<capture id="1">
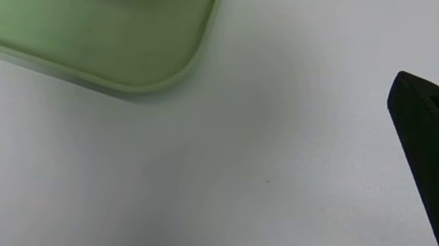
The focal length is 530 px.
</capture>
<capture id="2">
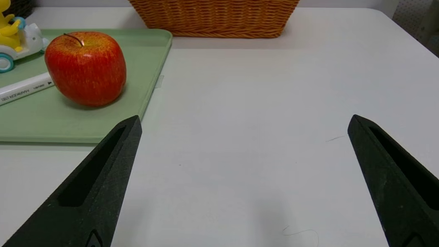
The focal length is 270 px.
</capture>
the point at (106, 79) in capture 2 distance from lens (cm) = 28.3
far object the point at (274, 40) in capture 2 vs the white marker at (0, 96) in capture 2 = point at (274, 40) in capture 2
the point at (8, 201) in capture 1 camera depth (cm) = 26.1
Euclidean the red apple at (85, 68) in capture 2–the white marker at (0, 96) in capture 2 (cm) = 12.8
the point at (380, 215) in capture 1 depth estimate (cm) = 25.4
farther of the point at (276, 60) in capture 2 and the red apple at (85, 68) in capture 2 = point at (276, 60) in capture 2
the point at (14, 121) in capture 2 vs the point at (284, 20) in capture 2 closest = point at (14, 121) in capture 2
